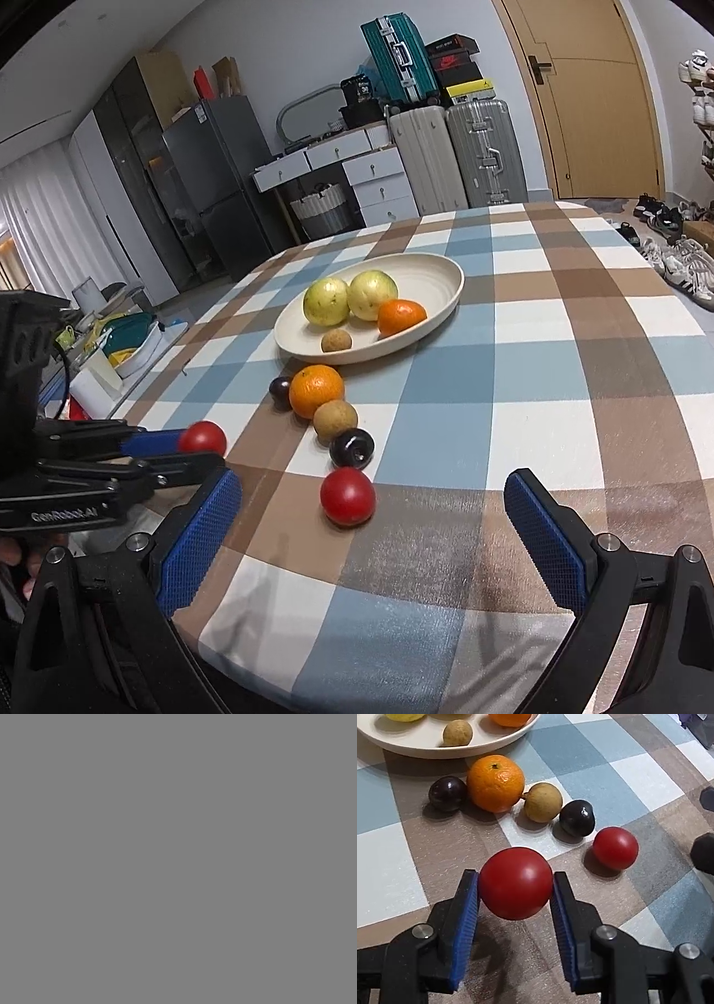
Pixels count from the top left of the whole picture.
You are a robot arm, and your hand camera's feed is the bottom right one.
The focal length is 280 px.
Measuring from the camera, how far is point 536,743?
24.5 centimetres

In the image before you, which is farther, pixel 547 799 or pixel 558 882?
pixel 547 799

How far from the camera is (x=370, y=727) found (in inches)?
7.94

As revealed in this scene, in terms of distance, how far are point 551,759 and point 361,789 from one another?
16.4 centimetres

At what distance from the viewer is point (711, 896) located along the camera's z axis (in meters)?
0.207

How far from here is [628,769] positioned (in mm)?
258

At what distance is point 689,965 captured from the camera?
0.068 m

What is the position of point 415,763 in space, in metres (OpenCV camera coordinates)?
(-0.097, -0.074, 0.201)

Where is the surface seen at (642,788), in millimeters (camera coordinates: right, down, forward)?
(104, -64, 248)

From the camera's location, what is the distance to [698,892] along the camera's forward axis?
0.674 ft

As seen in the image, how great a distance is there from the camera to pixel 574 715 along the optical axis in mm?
282

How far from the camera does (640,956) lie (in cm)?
7.4

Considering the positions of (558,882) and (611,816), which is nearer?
(558,882)

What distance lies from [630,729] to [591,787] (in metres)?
0.129

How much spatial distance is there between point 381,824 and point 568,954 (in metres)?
0.154

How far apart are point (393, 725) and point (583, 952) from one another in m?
0.246
